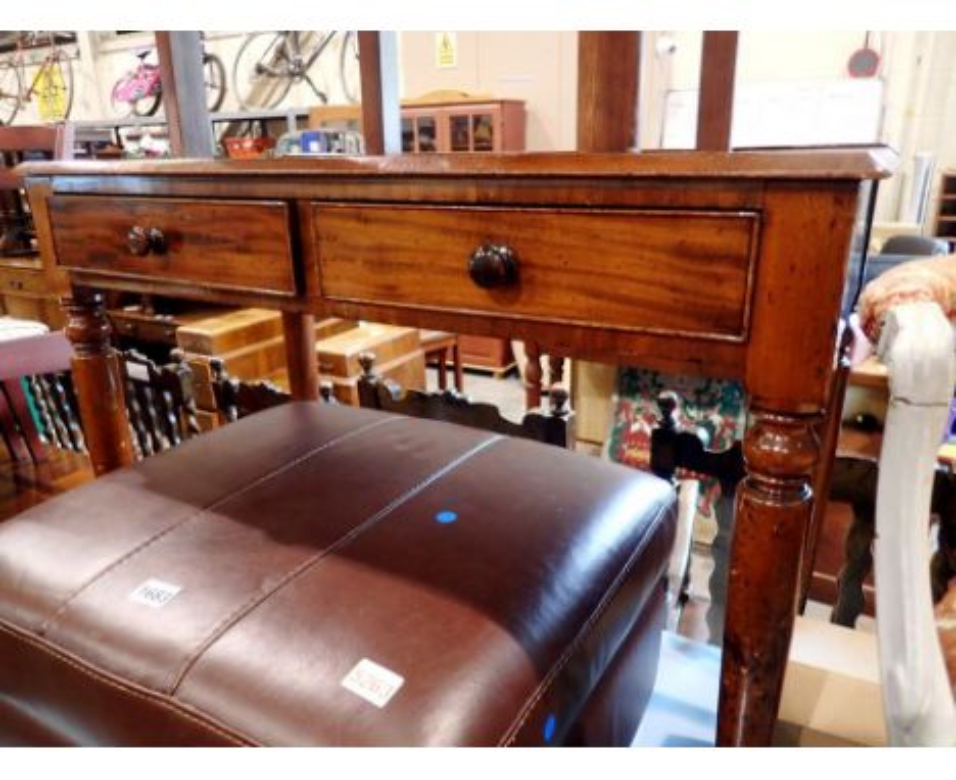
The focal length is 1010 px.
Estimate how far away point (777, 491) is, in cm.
89.3
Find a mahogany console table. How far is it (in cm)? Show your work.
Position in the image: (513, 278)
Endpoints: (29, 186), (832, 364)
Apparent span = sqrt((832 - 29)^2 + (364 - 186)^2) = 822 px
True span ≈ 76.2 cm
Distance = focal length * true span / apparent span = 1010 * 76.2 / 822 = 93.6 cm
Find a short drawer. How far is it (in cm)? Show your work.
Position in the image: (550, 264)
Endpoints: (317, 248), (750, 276)
Apparent span = sqrt((750 - 317)^2 + (276 - 248)^2) = 434 px
True span ≈ 39.9 cm
Distance = focal length * true span / apparent span = 1010 * 39.9 / 434 = 92.9 cm
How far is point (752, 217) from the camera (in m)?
0.829
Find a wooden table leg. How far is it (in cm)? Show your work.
Position in the image: (767, 572)
Endpoints: (742, 744), (783, 417)
Apparent span = sqrt((783 - 742)^2 + (744 - 417)^2) = 330 px
True span ≈ 29.7 cm
Distance = focal length * true span / apparent span = 1010 * 29.7 / 330 = 90.9 cm
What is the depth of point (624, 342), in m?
0.924
